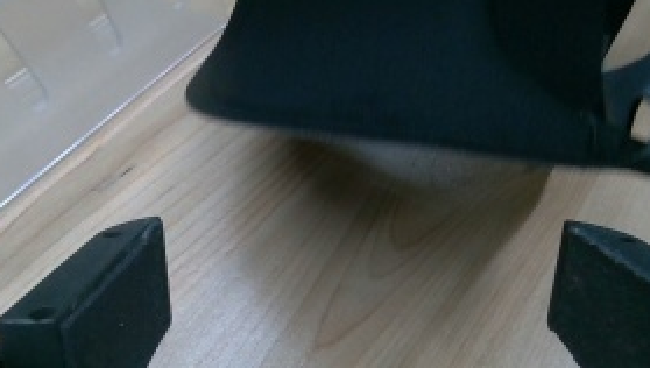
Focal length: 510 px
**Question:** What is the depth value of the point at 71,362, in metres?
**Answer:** Approximately 0.064 m.

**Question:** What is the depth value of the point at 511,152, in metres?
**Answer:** Approximately 0.187 m.

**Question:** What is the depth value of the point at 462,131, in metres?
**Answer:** Approximately 0.189 m.

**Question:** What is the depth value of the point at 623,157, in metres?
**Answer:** Approximately 0.192 m.

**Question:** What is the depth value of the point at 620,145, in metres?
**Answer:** Approximately 0.193 m.

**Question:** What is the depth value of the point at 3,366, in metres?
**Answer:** Approximately 0.063 m.

